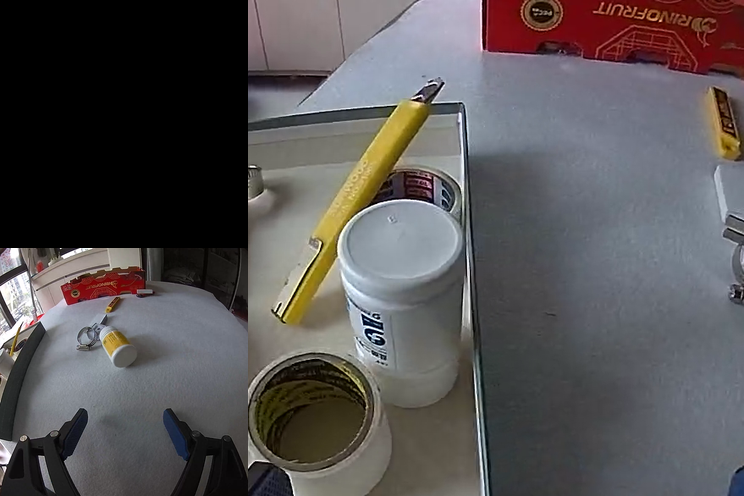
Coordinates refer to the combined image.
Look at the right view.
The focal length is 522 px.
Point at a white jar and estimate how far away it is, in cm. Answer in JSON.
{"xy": [400, 299], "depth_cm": 14.3}
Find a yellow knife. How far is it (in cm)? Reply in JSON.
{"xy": [357, 193], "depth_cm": 20.6}
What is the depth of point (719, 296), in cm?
24.4
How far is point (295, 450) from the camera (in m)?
0.174
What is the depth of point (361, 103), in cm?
34.0
